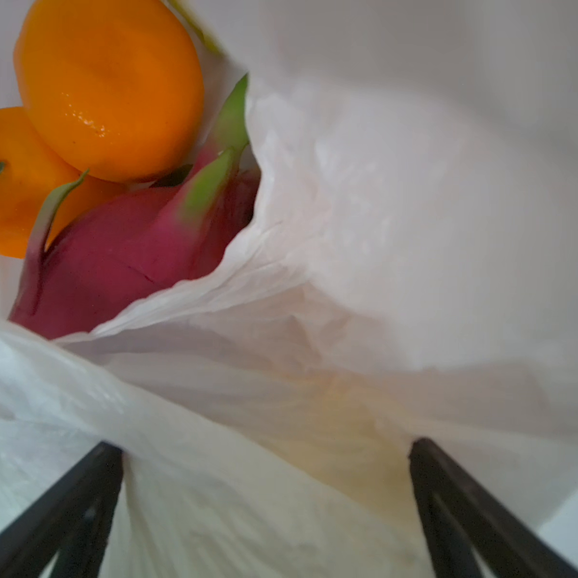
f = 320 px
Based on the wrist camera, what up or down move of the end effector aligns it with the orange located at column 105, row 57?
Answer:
up: 10.1 cm
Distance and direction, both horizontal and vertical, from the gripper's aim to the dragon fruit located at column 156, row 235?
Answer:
left: 3.4 cm and up: 5.0 cm
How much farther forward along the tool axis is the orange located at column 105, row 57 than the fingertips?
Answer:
8.4 cm
